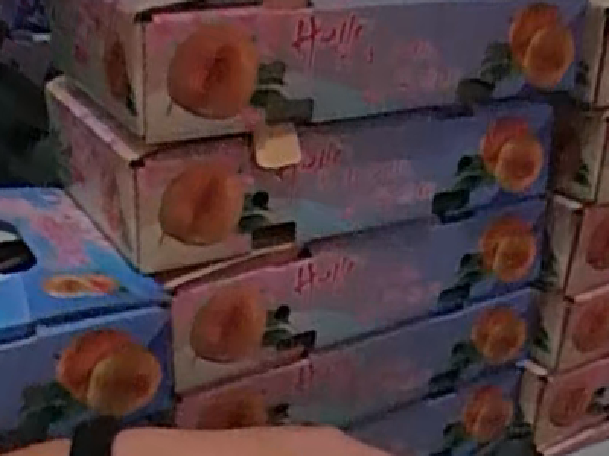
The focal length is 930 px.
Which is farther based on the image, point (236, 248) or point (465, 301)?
point (465, 301)

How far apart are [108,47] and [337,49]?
174 millimetres

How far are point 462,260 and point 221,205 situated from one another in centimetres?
26.5

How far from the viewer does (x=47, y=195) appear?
0.829 metres

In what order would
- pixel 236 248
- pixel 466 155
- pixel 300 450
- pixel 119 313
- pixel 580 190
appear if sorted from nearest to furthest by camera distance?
pixel 300 450 < pixel 119 313 < pixel 236 248 < pixel 466 155 < pixel 580 190

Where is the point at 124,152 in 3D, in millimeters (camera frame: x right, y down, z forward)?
(-135, -56, 690)

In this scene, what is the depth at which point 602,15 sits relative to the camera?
845 millimetres

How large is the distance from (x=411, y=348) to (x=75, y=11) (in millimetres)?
426

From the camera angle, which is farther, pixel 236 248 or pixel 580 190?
pixel 580 190

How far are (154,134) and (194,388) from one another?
0.703 feet

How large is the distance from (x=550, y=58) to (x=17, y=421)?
512mm

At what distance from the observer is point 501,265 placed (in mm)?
884

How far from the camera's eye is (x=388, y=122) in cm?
75.8

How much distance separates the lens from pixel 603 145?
2.885ft

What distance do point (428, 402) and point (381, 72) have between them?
361 millimetres

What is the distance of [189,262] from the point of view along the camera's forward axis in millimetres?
714

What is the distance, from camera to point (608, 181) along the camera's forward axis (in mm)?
902

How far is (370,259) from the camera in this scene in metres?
0.808

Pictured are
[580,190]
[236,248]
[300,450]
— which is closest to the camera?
[300,450]

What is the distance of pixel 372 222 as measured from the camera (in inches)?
31.44

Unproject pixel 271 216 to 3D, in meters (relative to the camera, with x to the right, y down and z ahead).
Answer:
(-0.026, -0.009, 0.734)

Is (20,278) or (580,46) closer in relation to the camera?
(20,278)

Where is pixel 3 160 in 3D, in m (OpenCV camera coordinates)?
(-0.386, -0.087, 1.185)
